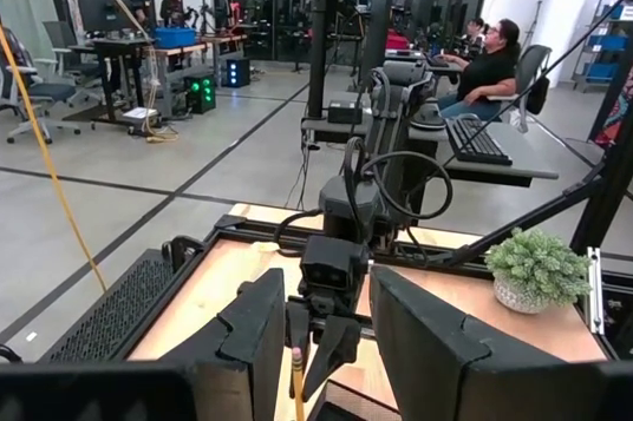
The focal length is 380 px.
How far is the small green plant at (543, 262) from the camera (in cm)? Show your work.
Actual size: about 10.6 cm
Edge pixels: (525, 292), (559, 240)
Apparent size = sqrt((559 - 525)^2 + (292 - 240)^2) = 62 px
Distance from the camera = focal length * actual size / apparent size = 380 * 10.6 / 62 = 65.0 cm
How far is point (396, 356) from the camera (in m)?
0.087
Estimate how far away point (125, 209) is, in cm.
270.0
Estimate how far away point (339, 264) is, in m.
0.351
